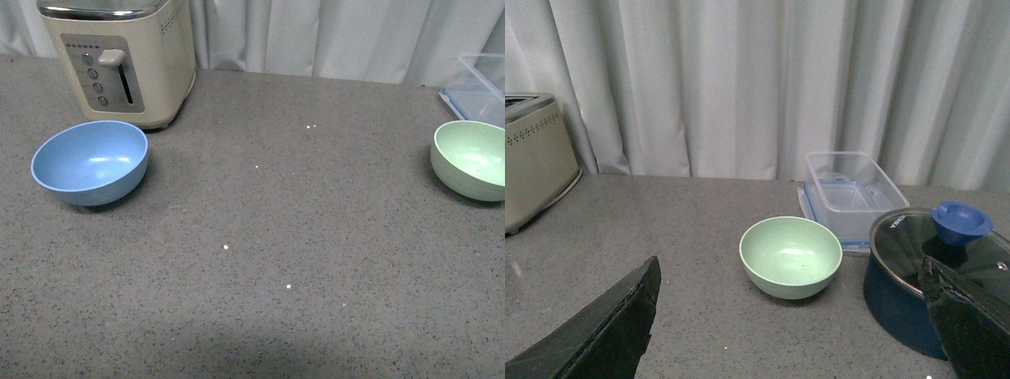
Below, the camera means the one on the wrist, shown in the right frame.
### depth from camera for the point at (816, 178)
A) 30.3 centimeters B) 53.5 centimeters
B)

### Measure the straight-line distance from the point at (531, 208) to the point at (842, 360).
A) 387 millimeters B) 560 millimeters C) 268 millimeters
B)

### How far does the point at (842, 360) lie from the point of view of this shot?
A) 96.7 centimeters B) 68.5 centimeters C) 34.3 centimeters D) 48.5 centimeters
C)

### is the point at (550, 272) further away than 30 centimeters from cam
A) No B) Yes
B)

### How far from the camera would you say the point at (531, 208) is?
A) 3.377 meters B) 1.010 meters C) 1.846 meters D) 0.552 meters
D)

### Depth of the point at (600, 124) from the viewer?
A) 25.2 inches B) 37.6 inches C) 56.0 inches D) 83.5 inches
A)

